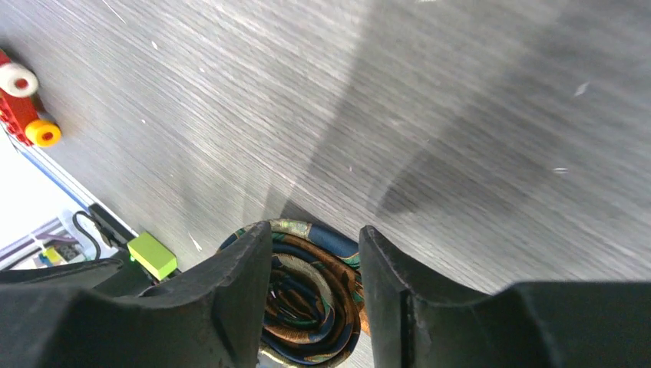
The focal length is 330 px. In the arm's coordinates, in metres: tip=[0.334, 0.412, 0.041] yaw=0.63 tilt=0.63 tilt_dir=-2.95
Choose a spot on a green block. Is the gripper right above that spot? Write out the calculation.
Green block: at (150, 252)
Going straight down, the gripper lands at: (341, 201)
Offset right in the picture: about -0.237 m
Offset up in the picture: about -0.170 m
Picture right, in the arm's axes = (cos(yaw), sin(yaw)) = (cos(0.63), sin(0.63)) = (0.808, 0.589)
Picture up, in the arm's axes = (-sin(yaw), cos(yaw)) = (-0.589, 0.808)
Move = offset right * picture right + offset up * picture up = -0.237 * (0.808, 0.589) + (-0.170) * (-0.589, 0.808) = (-0.091, -0.277) m
Target = tip + move = (0.334, 0.412) + (-0.091, -0.277) = (0.243, 0.135) m
Distance to move = sqrt((-0.091)^2 + (-0.277)^2) = 0.292 m
Lined up (within 0.02 m)? 0.292 >= 0.02, so no
